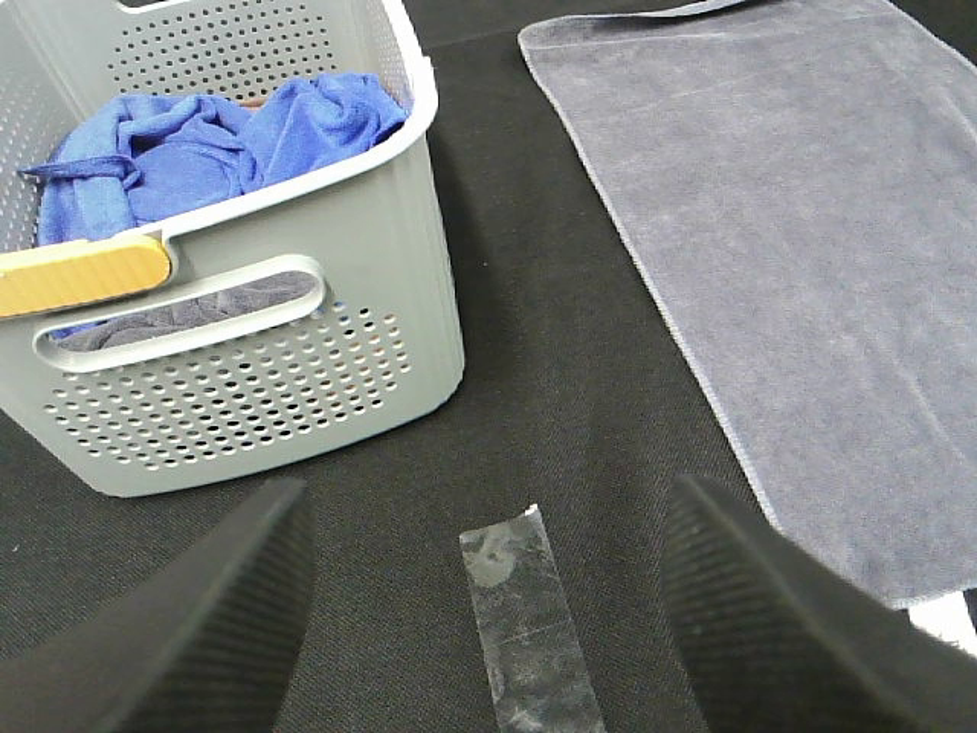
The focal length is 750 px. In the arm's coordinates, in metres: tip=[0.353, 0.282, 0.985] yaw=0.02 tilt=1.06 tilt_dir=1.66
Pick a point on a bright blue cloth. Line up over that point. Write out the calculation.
Bright blue cloth: pixel (200, 138)
Where the gripper would land: below the picture
Offset right in the picture ≈ -0.204 m
Offset up in the picture ≈ 0.363 m
Picture right, in the arm's axes = (cos(yaw), sin(yaw)) = (cos(0.02), sin(0.02)) = (1.000, 0.020)
Picture up, in the arm's axes = (-sin(yaw), cos(yaw)) = (-0.020, 1.000)
Move = offset right × picture right + offset up × picture up = -0.204 × (1.000, 0.020) + 0.363 × (-0.020, 1.000) = (-0.211, 0.359) m
New position = tip + move = (0.353, 0.282) + (-0.211, 0.359) = (0.142, 0.641) m
Length of the move = √((-0.211)² + 0.359²) = 0.416 m
Lined up already (within 0.02 m)? 0.416 ≥ 0.02, so no
